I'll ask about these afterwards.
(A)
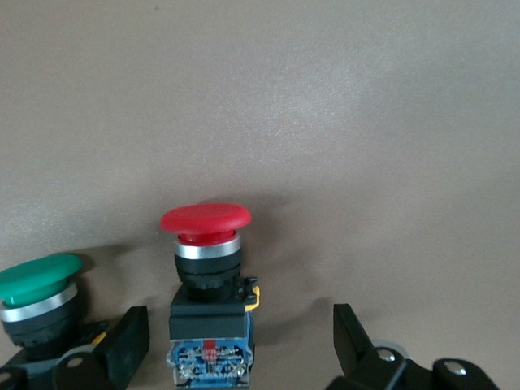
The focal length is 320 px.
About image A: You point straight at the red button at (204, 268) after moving 14 mm left and 33 mm up.
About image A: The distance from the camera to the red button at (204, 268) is 132 mm.
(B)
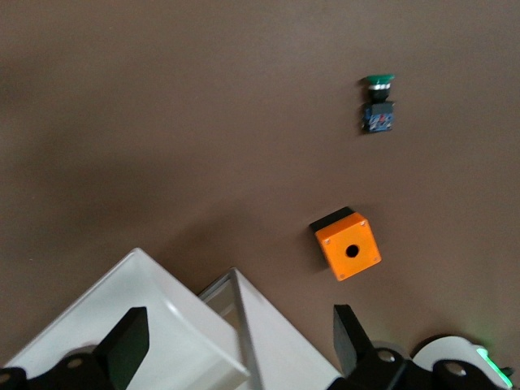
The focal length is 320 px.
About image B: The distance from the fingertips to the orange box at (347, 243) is 323 mm.
